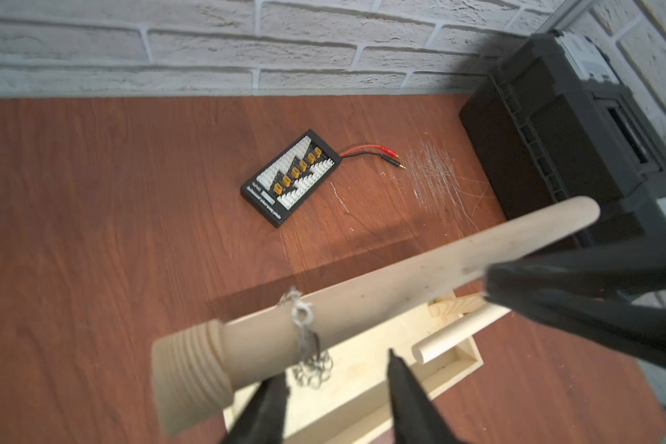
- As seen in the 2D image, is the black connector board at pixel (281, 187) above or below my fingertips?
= above
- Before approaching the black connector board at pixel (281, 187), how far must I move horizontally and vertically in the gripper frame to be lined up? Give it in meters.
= 0.080 to the left / 0.034 down
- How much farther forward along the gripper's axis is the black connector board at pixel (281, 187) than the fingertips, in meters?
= 0.268
